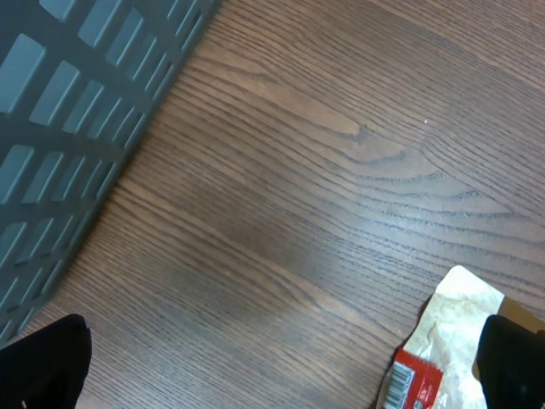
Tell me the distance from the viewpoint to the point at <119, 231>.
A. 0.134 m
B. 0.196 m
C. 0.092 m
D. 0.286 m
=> D.
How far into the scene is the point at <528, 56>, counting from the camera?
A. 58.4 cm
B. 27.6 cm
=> B.
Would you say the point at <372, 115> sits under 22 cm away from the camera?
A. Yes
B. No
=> B.
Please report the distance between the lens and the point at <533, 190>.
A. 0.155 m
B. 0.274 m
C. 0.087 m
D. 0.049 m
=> B.
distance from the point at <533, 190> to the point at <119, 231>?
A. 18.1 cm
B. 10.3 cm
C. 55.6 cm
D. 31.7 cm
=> D.
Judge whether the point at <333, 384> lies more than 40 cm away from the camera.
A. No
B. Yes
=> A.
